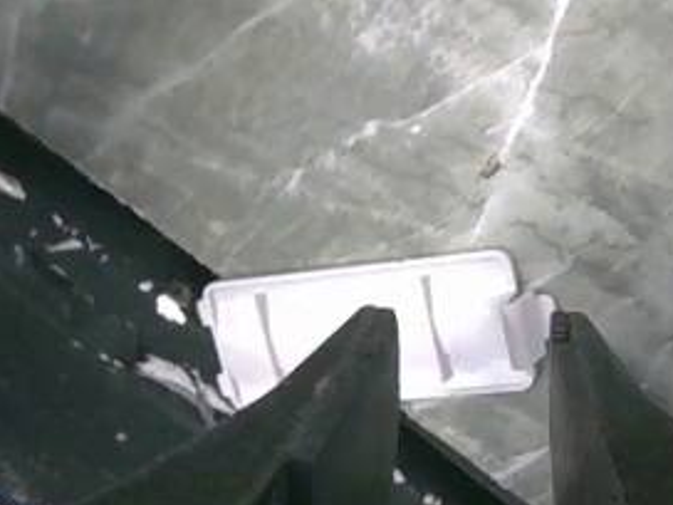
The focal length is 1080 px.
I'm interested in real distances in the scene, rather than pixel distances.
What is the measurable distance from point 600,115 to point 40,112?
3.92 inches

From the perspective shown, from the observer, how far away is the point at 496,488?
0.188m

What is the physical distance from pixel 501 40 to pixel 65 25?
7.7cm

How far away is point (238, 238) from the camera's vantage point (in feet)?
0.620

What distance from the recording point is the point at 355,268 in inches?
7.08

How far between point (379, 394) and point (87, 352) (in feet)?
0.300

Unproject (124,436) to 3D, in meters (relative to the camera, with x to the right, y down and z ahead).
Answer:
(-0.038, 0.034, 0.212)

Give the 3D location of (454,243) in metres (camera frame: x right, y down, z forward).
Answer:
(0.019, -0.001, 0.172)

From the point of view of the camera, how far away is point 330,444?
100 mm

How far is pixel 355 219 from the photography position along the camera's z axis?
17.8cm

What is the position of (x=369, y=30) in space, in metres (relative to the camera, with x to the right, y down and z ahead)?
(0.006, -0.034, 0.166)

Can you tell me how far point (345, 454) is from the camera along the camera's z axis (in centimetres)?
10.9

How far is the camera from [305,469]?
91 mm

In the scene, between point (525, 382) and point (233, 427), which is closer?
point (233, 427)

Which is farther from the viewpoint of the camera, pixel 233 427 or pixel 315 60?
pixel 315 60

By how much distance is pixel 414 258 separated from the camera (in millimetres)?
176

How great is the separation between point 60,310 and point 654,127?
0.115 m

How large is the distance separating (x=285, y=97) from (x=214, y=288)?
3.7 centimetres

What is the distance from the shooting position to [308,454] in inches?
3.69

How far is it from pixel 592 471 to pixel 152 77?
12.0 centimetres
